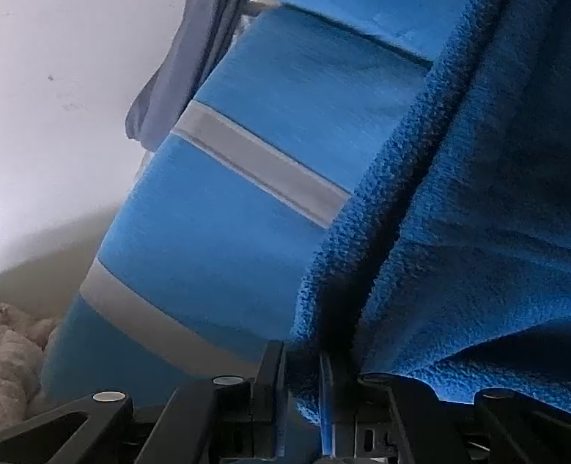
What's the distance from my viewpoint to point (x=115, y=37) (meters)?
0.756 m.

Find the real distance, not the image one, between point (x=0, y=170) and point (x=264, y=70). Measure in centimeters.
I'd say 50.6 cm.

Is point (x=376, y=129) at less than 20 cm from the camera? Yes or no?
No

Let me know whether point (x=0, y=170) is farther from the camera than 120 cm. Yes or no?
No

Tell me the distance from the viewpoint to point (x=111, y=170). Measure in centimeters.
Looks like 80.0 cm.

